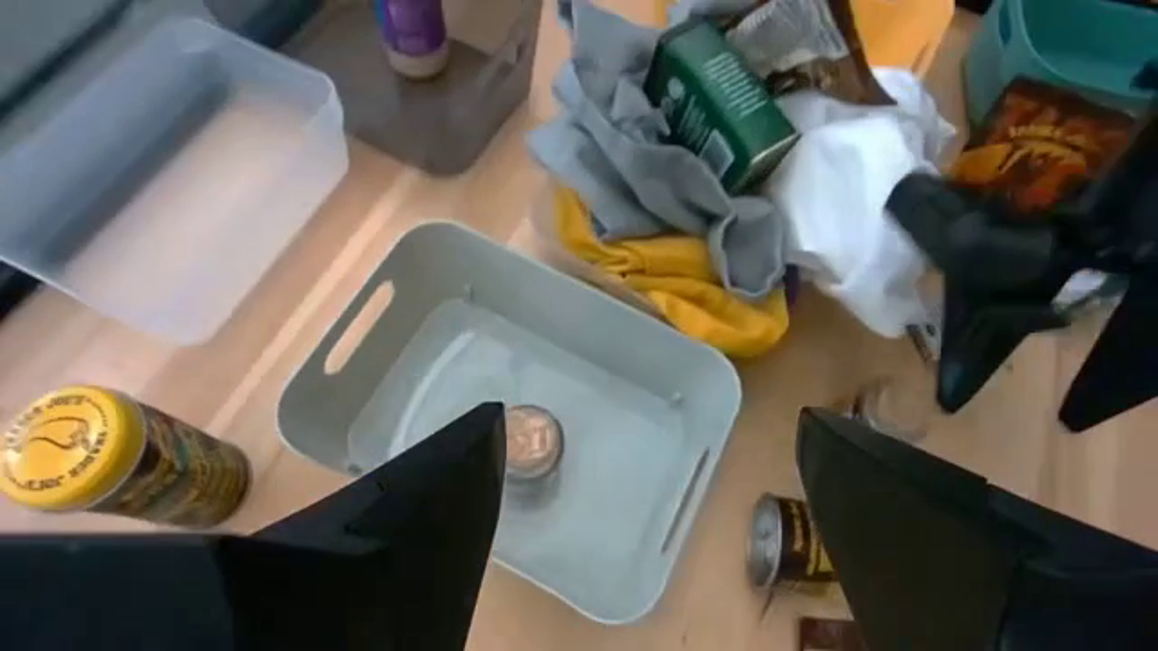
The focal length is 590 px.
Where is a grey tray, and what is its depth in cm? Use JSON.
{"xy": [704, 391], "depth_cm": 32.2}
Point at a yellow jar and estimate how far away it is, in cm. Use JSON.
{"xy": [118, 465], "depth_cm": 22.9}
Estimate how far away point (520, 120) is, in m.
0.450
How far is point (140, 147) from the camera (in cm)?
39.0
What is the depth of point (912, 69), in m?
0.449
